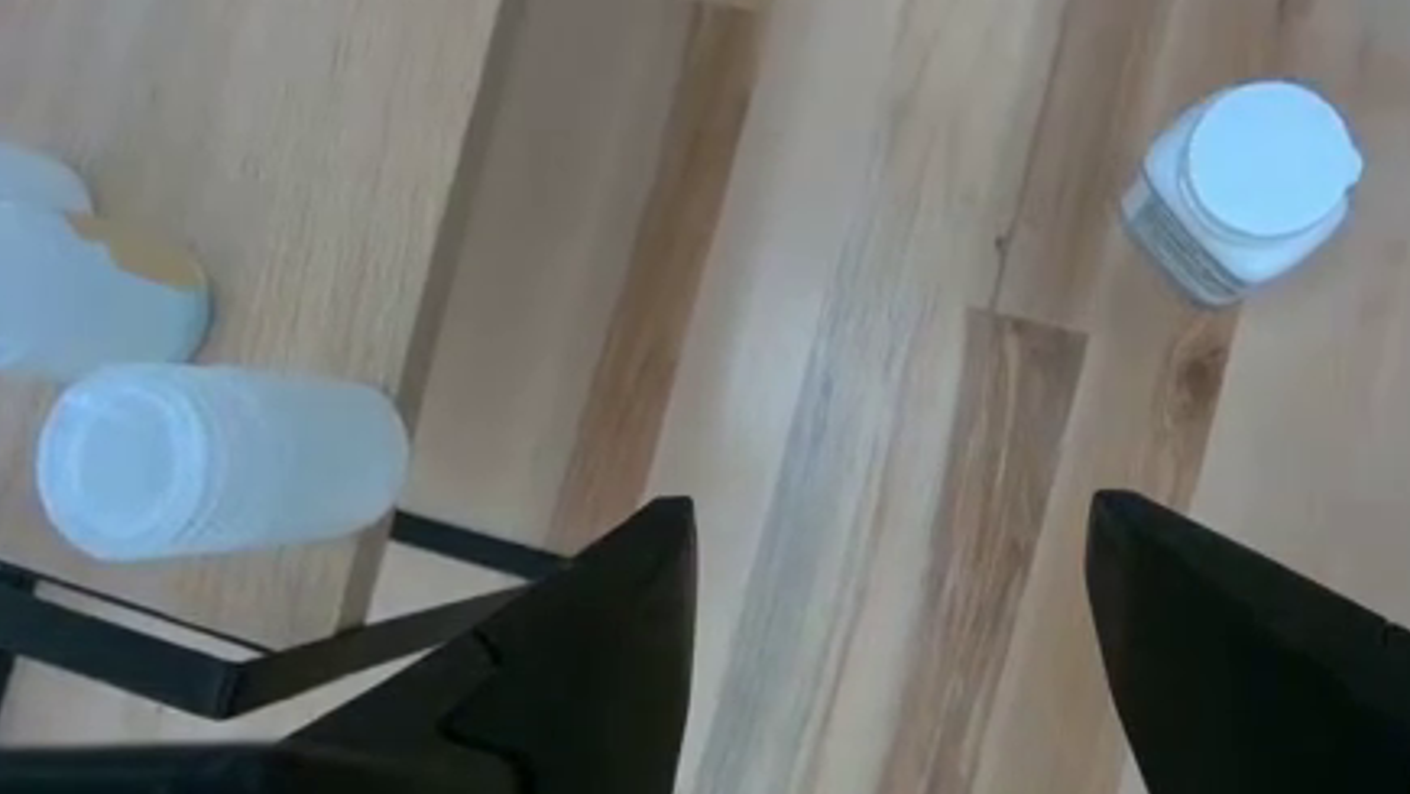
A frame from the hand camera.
- Could you tell me the width of the white cap at <1272, 157>?
A) 8.6 centimeters
B) 38.4 centimeters
C) 18.2 centimeters
D) 4.1 centimeters
- D)
- How far into the scene is the white cap at <1272, 157>, counting from the camera?
A) 51.9 centimeters
B) 26.1 centimeters
- B)
